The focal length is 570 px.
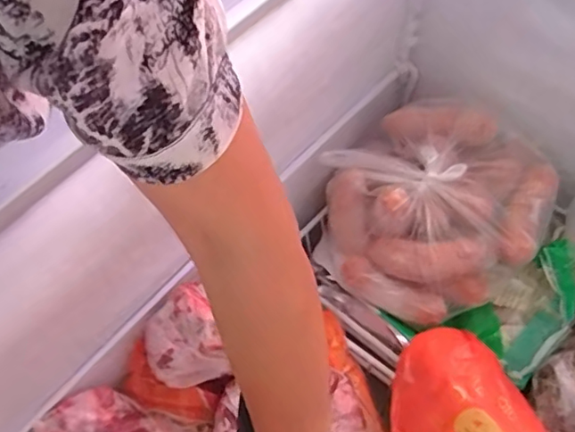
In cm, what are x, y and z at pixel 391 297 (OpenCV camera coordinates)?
(10.8, 8.4, 58.3)

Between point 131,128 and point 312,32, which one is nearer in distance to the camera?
point 131,128

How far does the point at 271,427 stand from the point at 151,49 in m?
0.235

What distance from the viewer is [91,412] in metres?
0.508

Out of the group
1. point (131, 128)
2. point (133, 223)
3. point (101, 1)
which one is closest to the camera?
point (101, 1)

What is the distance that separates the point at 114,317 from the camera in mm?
499

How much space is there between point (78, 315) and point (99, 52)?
0.292m

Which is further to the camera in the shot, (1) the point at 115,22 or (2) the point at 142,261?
(2) the point at 142,261

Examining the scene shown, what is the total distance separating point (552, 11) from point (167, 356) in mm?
464

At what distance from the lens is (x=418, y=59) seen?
0.670 m

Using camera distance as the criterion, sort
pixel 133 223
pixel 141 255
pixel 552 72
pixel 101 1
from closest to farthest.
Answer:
pixel 101 1
pixel 133 223
pixel 141 255
pixel 552 72

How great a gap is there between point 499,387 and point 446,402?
50 millimetres

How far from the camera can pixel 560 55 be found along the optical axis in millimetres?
524

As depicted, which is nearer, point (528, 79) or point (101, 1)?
point (101, 1)

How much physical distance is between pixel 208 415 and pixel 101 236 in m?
0.259

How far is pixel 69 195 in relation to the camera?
0.373m

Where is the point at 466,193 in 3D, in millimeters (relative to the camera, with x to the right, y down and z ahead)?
(183, -23, 572)

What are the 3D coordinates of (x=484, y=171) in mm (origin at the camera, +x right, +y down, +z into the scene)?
(210, -47, 598)

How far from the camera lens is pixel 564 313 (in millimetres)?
552

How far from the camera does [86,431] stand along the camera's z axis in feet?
1.635

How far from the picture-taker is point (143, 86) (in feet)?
0.722

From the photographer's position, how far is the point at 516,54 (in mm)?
560

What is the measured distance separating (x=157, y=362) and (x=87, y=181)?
213 mm
